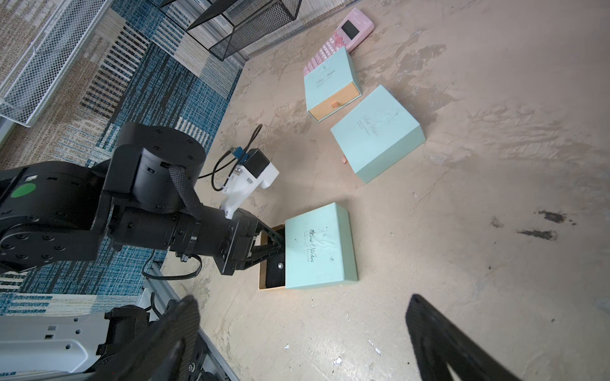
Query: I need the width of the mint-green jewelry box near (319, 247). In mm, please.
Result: About 98mm.
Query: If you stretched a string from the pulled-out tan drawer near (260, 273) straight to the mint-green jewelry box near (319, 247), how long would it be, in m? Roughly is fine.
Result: 0.12m
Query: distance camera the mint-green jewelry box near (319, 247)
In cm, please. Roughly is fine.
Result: Looks like 29cm.
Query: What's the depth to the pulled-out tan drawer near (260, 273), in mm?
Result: Approximately 345mm.
